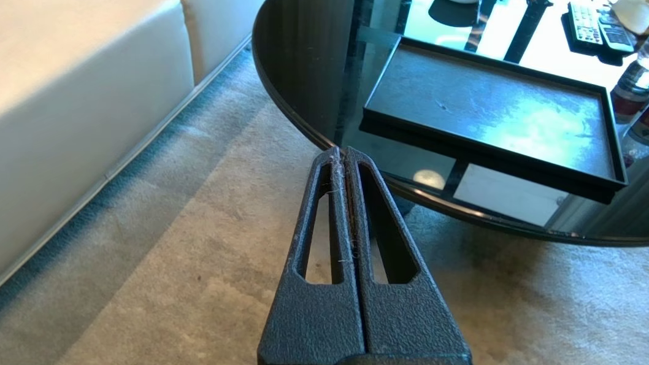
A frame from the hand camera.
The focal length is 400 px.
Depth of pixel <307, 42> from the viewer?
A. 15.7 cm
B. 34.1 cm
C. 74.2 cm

C

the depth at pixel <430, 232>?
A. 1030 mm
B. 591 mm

A

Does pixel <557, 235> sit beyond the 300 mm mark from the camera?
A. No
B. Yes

B

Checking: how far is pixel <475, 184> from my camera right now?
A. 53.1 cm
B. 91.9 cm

A

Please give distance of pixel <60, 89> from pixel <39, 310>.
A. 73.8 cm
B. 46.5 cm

B

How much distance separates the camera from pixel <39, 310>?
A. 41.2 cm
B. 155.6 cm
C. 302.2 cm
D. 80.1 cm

D

